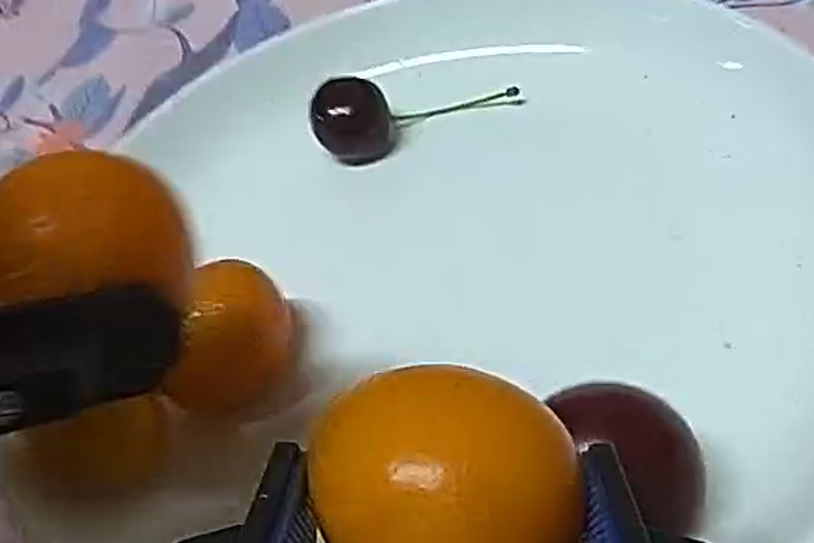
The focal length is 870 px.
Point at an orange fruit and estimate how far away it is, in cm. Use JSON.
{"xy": [444, 494], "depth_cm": 9.9}
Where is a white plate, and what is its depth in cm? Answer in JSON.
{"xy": [695, 221], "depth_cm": 23.7}
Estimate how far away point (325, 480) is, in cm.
10.8
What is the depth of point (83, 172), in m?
0.140
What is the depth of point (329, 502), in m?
0.106
